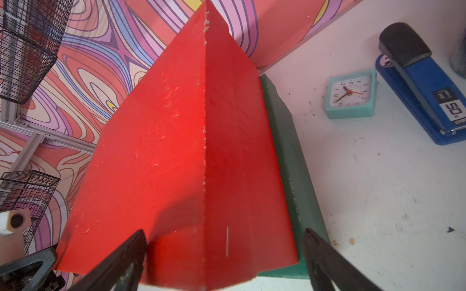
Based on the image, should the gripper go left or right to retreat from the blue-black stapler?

left

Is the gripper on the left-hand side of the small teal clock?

yes

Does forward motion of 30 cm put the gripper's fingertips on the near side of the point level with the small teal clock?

no

